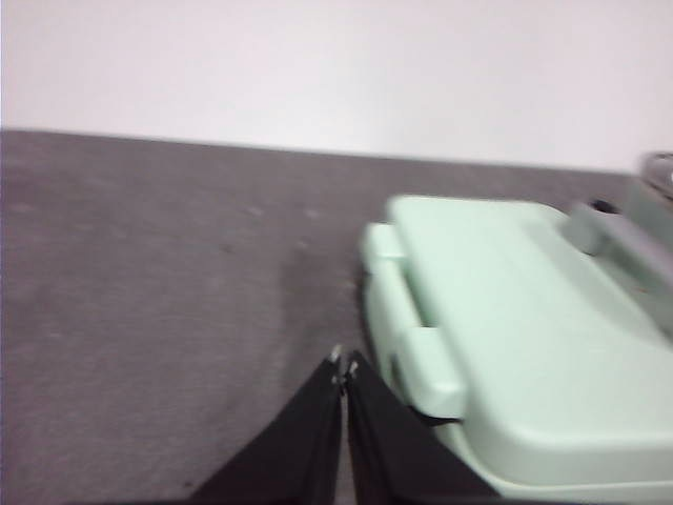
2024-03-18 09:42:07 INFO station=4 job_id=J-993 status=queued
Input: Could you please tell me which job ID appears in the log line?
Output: The job ID in the log line is J-993.
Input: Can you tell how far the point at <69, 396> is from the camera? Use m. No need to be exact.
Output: 0.31 meters
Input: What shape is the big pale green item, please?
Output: Rectangular with rounded corners
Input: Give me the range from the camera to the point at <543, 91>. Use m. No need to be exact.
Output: 0.72 meters
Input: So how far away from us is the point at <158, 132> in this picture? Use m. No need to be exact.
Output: 0.68 meters
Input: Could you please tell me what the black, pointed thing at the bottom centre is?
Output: The gripper's fingers
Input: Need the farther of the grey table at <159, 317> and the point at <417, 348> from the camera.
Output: The grey table at <159, 317>
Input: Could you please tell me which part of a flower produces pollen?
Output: Pollen is produced by the anther, which is part of the stamen.
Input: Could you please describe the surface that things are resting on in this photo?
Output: It is a flat, dark grey surface with a few small specks on it.
